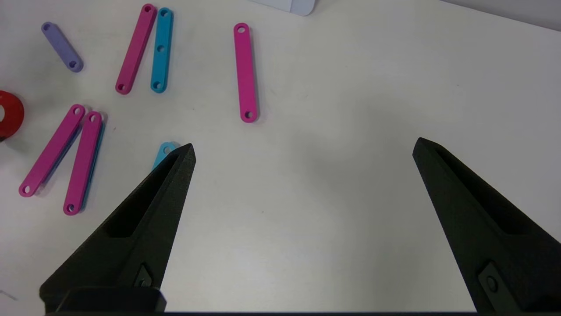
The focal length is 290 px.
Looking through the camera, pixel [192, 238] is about 33.1 cm away.
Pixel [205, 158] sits 34.8 cm from the camera.
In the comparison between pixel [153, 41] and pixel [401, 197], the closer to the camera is pixel [401, 197].
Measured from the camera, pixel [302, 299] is 31.1 cm away.
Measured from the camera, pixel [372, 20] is 36.5 cm away.
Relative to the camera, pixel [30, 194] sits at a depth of 34.4 cm.
